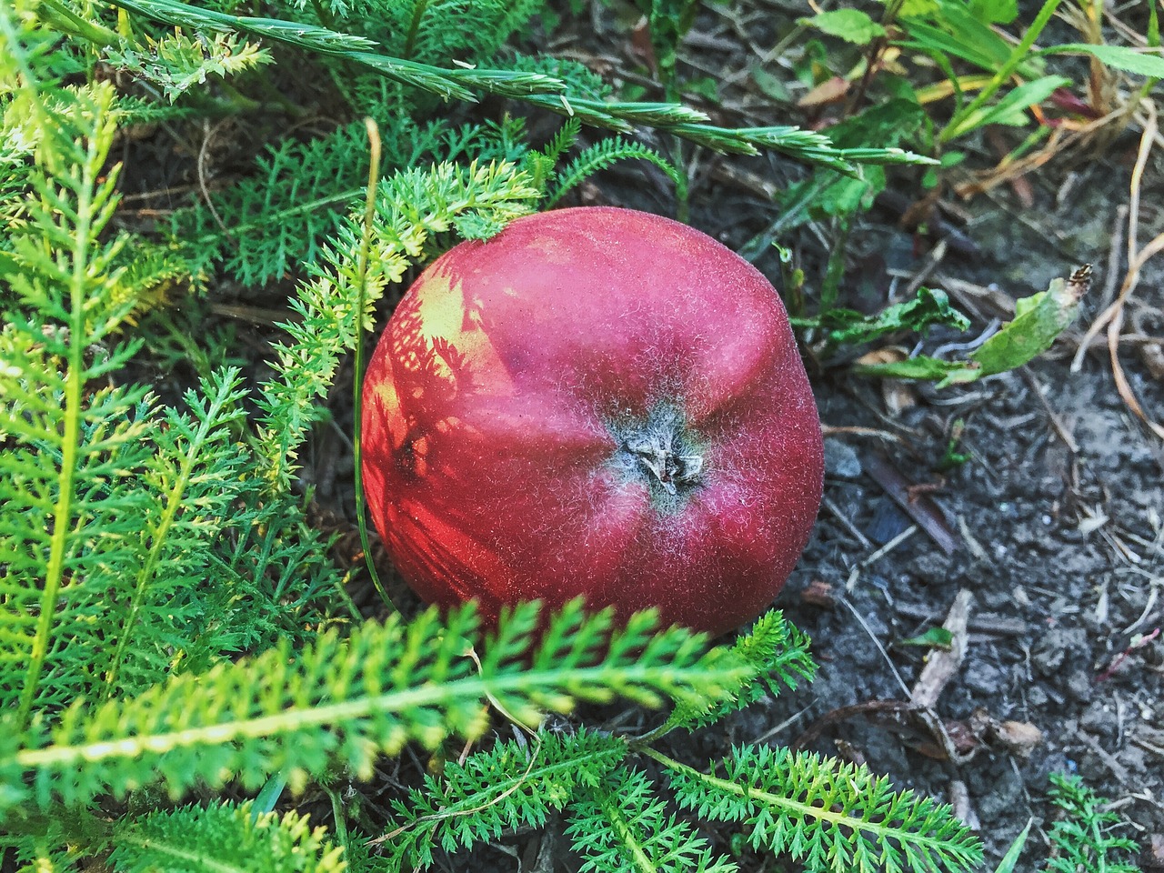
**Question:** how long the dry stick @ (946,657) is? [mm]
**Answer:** around 24 millimetres

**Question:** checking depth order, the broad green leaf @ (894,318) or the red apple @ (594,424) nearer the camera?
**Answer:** the red apple

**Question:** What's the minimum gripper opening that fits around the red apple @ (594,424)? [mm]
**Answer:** around 72 millimetres

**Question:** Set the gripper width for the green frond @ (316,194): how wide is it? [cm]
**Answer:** around 1.8 centimetres

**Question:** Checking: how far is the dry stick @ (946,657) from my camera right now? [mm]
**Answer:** around 251 millimetres

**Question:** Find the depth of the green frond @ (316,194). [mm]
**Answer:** around 245 millimetres

